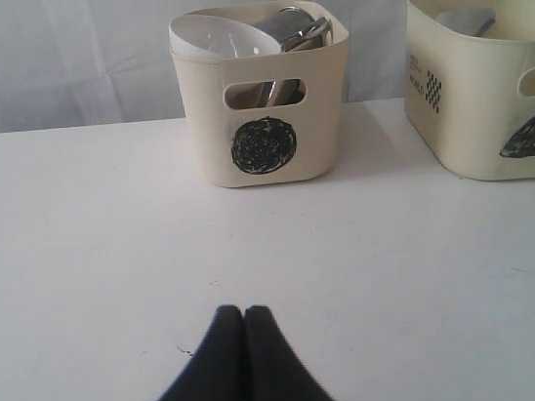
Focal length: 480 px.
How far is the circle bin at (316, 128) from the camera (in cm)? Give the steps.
Real span ≈ 17.9 cm
Edges: (183, 103), (342, 84)
Span in the image = √((342 - 183)² + (103 - 84)²) = 160 px
Distance = focal length · real span / span in the image = 480 · 17.9 / 160 = 53.7 cm
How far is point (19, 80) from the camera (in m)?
0.826
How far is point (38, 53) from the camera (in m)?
0.805
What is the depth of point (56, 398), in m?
0.336
